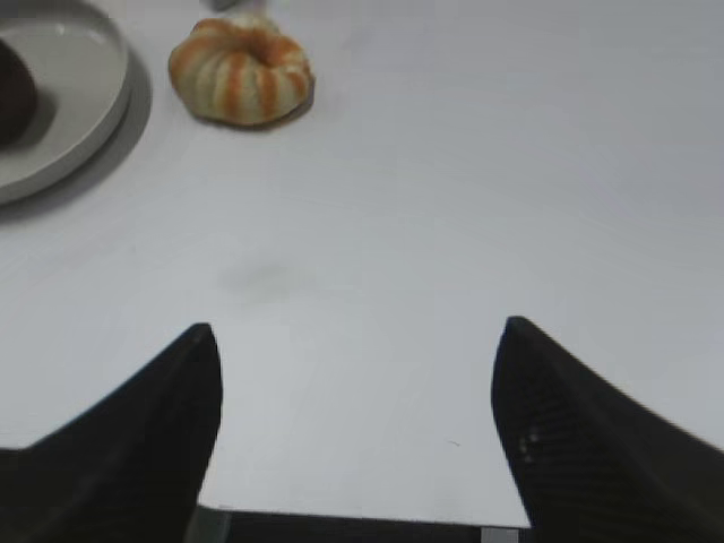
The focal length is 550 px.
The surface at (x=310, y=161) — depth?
About 409 mm
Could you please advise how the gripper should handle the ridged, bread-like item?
Grip its sides gently
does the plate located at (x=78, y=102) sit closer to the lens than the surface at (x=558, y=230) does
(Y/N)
N
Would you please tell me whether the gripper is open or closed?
It is open
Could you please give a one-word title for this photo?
Tabletop
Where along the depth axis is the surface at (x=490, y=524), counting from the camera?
About 291 mm
